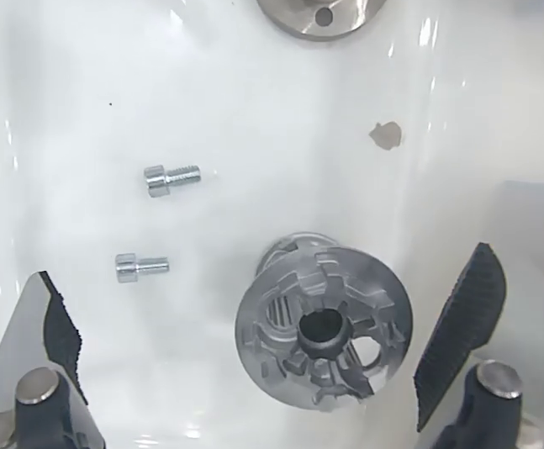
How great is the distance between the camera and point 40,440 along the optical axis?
72mm

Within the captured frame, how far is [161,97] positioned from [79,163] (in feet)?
0.153

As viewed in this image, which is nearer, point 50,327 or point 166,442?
point 50,327

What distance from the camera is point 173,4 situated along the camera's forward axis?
0.166 m

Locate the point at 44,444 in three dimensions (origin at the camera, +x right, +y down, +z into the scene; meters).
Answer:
(-0.041, 0.040, 0.071)

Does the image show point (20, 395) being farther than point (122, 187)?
No

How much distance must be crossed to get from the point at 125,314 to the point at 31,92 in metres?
0.107

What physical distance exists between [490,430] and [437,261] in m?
0.119

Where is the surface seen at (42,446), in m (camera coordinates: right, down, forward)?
(-0.041, 0.040, 0.071)

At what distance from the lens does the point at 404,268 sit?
190 millimetres

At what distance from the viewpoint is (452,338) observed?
0.091m

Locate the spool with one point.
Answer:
(324, 335)

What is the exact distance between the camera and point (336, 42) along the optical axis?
0.559 feet

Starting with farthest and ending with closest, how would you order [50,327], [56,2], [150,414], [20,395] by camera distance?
[150,414] → [56,2] → [50,327] → [20,395]

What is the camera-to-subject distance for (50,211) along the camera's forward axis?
0.180 m

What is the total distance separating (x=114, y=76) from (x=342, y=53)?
0.098 metres

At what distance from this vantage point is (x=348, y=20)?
0.160 m

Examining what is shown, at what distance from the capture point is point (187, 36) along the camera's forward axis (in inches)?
6.64
